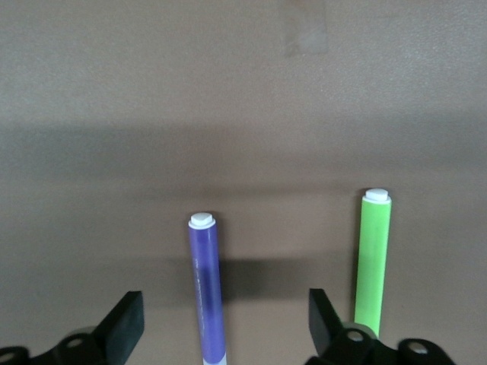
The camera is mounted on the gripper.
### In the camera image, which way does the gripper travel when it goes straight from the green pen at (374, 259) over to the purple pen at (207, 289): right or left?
Left.

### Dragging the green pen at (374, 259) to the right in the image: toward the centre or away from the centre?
Away from the centre.

